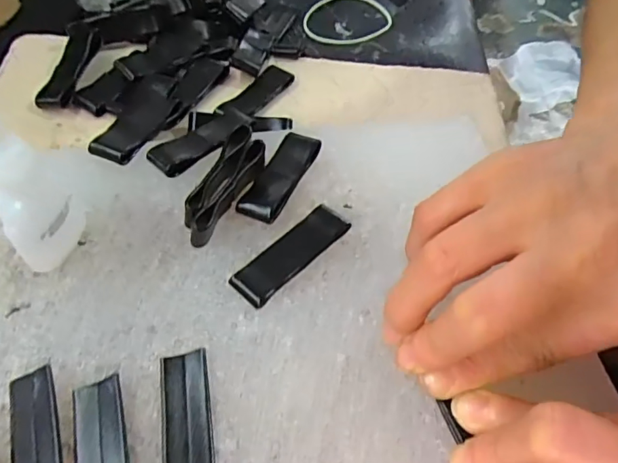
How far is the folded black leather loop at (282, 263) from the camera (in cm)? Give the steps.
Edges: (242, 296), (335, 213)
Actual size ≈ 5.3 cm
Apparent size = sqrt((335 - 242)^2 + (296 - 213)^2) = 125 px
Focal length ≈ 500 px
Distance from the camera = focal length * actual size / apparent size = 500 * 5.3 / 125 = 21.2 cm
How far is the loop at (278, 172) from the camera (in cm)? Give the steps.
Edges: (309, 137), (251, 218)
Actual size ≈ 4.6 cm
Apparent size = sqrt((309 - 251)^2 + (218 - 137)^2) = 100 px
Distance from the camera = focal length * actual size / apparent size = 500 * 4.6 / 100 = 23.0 cm
